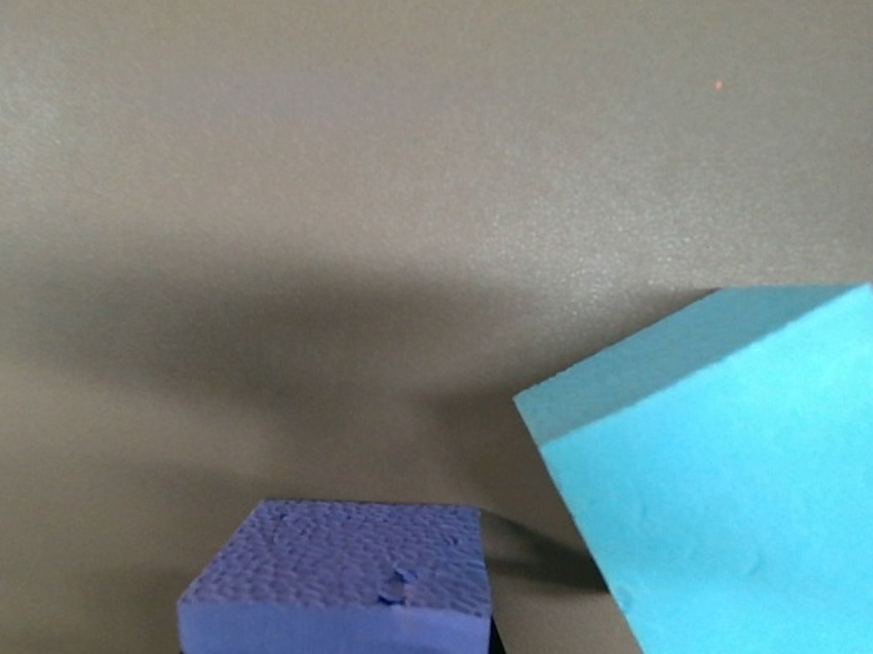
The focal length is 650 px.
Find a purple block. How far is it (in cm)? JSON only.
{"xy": [334, 624], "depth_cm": 11.1}
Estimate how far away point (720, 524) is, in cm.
10.5
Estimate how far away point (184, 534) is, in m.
0.178
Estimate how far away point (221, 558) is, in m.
0.133
